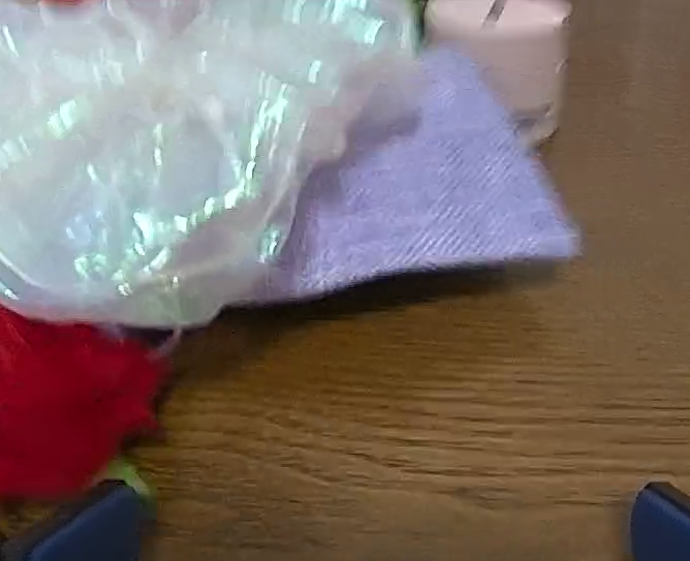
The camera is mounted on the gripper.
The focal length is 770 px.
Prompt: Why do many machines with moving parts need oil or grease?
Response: It reduces friction and wear between the parts that rub together.

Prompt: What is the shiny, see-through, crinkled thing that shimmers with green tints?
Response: A sheet of iridescent plastic

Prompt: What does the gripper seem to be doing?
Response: Probably reaching for items on a table

Prompt: Can you tell how far the spot at pixel column 317, row 170 is from the camera (cm)?
Response: 21 cm

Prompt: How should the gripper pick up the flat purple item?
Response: Pinch its free corner and lift gently

Prompt: Which is the closer of the two, the iridescent plastic wrap at column 142, row 138 or the pink candle jar at column 508, row 40?
Response: the iridescent plastic wrap

Prompt: Given the purple cloth at column 418, row 191 and the red fabric flower at column 38, row 399, return the one closer to the camera.
Response: the red fabric flower

